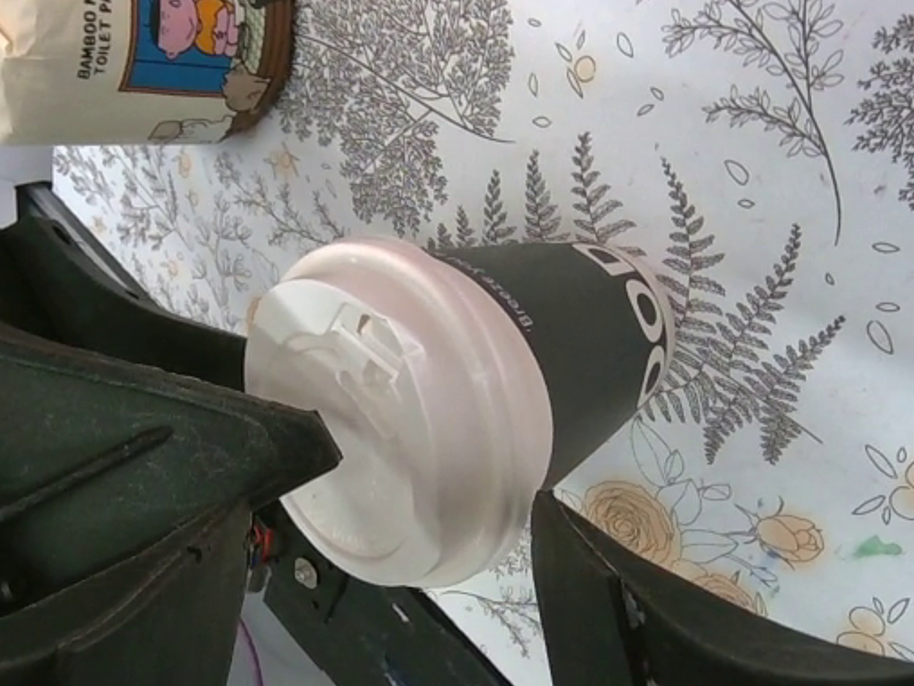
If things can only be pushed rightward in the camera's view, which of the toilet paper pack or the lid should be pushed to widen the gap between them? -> The lid.
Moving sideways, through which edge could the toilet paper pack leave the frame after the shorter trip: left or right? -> Left.
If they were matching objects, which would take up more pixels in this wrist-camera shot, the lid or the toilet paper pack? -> The lid.
